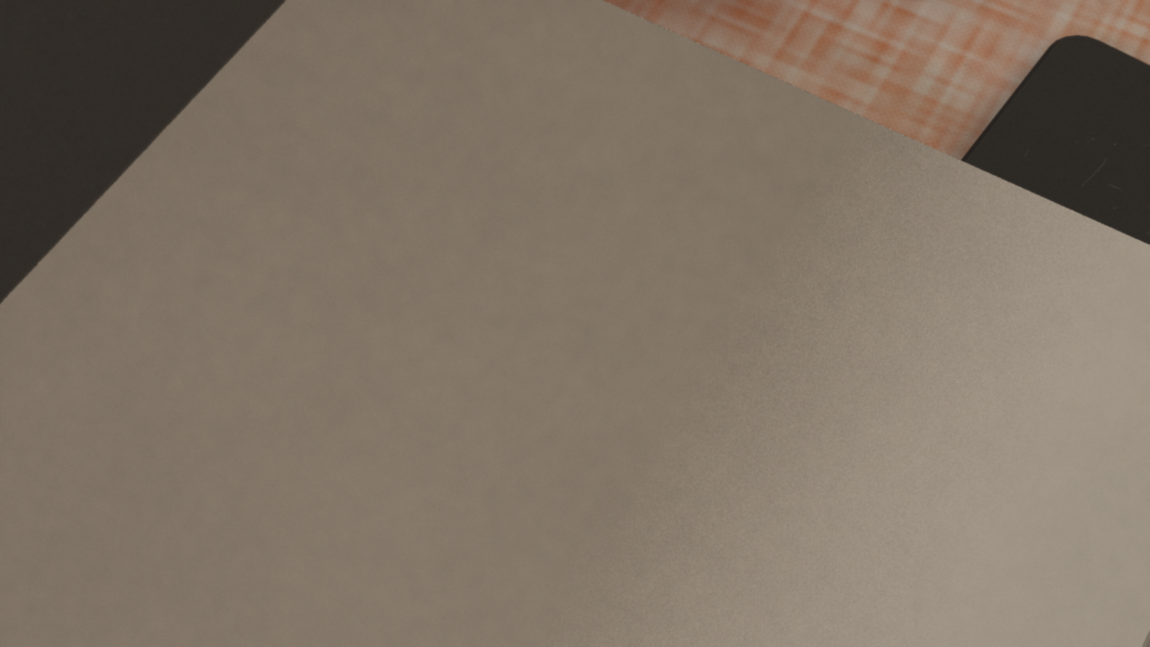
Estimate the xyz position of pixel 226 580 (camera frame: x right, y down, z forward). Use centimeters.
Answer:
(-7.2, 5.3, 35.8)

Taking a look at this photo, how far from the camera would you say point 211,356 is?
15.26 inches

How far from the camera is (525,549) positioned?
0.361m

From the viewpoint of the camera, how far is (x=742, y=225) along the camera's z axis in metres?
0.404

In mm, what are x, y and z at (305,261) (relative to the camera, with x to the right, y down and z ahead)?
(-62, -14, 401)

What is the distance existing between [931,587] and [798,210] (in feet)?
0.321

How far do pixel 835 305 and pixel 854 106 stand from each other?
11.1cm

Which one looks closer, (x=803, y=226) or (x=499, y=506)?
(x=499, y=506)

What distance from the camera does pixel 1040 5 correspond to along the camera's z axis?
50.5 centimetres

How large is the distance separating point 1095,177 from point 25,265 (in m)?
0.497

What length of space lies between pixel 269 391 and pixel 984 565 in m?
0.158

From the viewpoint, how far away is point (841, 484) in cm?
36.8

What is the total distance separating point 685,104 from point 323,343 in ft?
0.353

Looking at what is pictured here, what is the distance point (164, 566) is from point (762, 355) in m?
0.136

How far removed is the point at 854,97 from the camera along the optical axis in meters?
0.487

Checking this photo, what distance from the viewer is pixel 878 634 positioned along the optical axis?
350mm

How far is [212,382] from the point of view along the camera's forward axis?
1.259 feet

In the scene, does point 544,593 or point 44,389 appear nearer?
point 544,593

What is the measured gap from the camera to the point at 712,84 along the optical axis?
0.428 meters

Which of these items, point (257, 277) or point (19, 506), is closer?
point (19, 506)

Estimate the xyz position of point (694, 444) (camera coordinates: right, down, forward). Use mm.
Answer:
(26, 26, 374)
